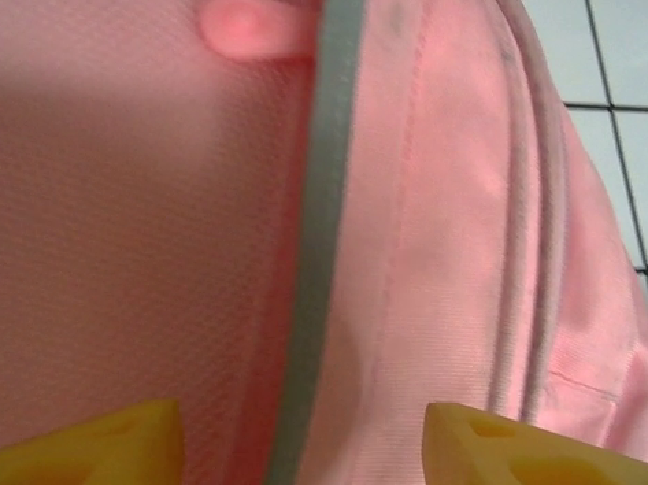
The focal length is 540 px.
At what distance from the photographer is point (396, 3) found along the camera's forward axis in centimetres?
11.0

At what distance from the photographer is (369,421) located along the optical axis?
10.3cm

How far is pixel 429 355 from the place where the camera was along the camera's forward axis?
0.112 metres

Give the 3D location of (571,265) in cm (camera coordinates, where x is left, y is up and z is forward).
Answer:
(-6.8, -0.6, 15.2)

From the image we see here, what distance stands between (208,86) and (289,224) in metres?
0.029

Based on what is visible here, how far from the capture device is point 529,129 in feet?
0.438

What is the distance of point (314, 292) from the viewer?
97mm

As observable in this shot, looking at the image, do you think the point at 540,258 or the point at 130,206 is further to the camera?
the point at 540,258

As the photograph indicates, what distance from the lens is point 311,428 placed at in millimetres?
97

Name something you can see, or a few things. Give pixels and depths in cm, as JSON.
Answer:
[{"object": "smooth grey piping strip", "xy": [326, 241], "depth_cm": 9.8}, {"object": "backpack", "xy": [63, 171], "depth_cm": 8.9}]

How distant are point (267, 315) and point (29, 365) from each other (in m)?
0.040

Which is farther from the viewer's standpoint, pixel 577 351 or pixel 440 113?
pixel 577 351

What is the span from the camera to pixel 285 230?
10.0 cm

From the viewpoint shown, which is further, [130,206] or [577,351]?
[577,351]

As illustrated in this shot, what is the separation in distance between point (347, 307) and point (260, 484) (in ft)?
0.113

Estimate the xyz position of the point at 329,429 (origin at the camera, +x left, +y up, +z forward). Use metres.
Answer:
(-0.001, -0.034, 0.098)

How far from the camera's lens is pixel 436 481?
9.0 cm

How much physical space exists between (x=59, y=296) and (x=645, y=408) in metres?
0.162
